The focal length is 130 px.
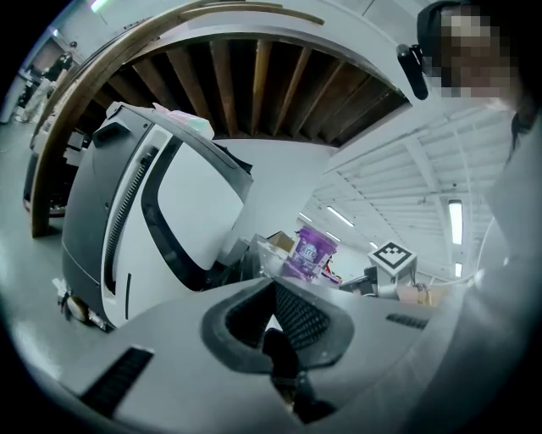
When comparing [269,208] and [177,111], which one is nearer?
[177,111]

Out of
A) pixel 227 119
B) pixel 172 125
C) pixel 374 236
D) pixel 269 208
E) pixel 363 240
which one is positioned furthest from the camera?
pixel 363 240

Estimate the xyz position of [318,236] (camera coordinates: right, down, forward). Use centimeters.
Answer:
(17.1, 7.4, 43.5)

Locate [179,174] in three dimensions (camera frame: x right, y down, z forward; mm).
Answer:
(-244, -111, 293)

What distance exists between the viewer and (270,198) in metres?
1.654

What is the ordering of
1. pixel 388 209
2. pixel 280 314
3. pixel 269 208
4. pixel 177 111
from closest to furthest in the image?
pixel 280 314
pixel 177 111
pixel 269 208
pixel 388 209

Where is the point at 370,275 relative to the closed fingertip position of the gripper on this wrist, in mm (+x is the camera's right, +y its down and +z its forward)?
(151, 43, 52)

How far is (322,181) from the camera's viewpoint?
3.189m

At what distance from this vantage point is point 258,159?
1.580m

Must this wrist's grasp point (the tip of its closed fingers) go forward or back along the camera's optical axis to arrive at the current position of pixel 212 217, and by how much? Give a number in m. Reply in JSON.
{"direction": "forward", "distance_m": 0.263}

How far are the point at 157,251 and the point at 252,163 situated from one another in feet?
4.941

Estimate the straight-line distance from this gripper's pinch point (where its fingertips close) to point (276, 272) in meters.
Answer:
0.224

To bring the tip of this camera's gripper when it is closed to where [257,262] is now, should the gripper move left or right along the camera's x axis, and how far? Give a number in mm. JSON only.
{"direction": "left", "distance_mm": 43}

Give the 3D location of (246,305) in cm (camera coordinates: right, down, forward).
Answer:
(-1.6, 5.8, 7.2)

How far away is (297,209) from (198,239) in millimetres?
1532

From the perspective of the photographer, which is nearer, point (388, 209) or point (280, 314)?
point (280, 314)

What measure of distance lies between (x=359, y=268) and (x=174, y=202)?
7817mm

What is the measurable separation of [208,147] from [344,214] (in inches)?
181.66

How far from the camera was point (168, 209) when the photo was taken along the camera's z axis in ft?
0.964

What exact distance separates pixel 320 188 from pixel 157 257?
3.838 m

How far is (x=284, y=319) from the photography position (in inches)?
3.37

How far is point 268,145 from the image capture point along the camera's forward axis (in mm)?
1585

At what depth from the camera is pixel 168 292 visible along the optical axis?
30.7 cm

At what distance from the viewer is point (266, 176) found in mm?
1617

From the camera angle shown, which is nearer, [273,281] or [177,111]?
[273,281]

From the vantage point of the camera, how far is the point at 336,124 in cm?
129.4

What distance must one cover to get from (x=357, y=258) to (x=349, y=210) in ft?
12.603
